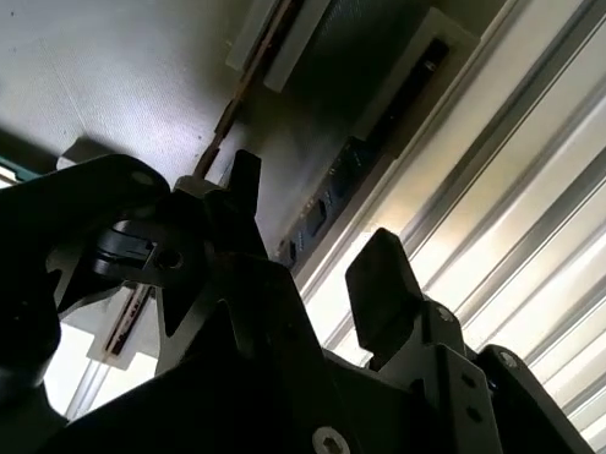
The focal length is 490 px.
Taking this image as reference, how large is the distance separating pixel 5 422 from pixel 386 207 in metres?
0.132

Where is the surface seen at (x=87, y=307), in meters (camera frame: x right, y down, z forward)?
(-0.081, 0.031, 0.180)

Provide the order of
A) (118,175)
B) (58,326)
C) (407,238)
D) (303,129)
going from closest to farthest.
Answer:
(58,326), (118,175), (303,129), (407,238)

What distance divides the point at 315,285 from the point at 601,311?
0.117 m

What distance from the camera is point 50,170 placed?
15.1cm

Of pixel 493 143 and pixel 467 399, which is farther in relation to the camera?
pixel 493 143

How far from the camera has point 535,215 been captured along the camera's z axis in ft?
0.569

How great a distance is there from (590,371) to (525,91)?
13.5 centimetres

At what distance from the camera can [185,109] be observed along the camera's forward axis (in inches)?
5.67

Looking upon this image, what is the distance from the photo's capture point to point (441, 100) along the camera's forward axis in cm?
15.2

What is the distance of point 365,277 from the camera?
0.473 ft

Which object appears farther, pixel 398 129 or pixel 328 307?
pixel 328 307

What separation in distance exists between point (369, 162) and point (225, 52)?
51 mm

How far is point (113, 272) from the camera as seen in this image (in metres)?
0.093

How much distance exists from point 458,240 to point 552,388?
0.096 m

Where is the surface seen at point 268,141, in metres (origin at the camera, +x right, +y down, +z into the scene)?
(-0.011, -0.027, 0.151)

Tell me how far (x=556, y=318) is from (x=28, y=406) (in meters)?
0.194

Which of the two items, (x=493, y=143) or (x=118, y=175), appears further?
(x=493, y=143)

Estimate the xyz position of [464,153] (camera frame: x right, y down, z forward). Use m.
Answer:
(0.053, -0.024, 0.161)

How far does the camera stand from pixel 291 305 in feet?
0.287

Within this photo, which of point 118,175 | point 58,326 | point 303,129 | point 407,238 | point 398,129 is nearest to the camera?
point 58,326

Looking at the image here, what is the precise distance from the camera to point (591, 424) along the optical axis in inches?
9.08

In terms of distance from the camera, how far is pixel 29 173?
14.2cm
